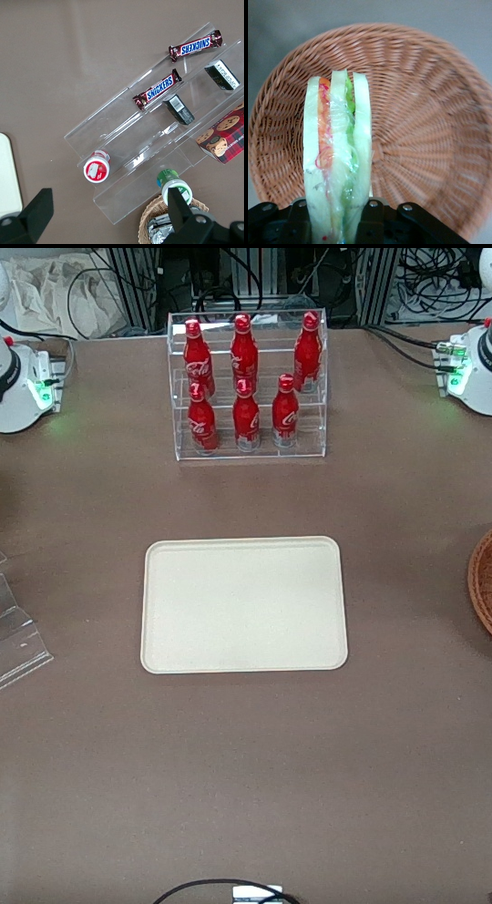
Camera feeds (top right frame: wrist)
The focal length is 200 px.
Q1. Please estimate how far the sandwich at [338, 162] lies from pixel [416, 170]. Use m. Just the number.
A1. 0.168

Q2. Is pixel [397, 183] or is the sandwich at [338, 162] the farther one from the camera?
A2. pixel [397, 183]

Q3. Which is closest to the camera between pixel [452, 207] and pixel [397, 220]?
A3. pixel [397, 220]

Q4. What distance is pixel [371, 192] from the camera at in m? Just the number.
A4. 0.138

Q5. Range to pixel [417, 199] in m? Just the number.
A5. 0.266

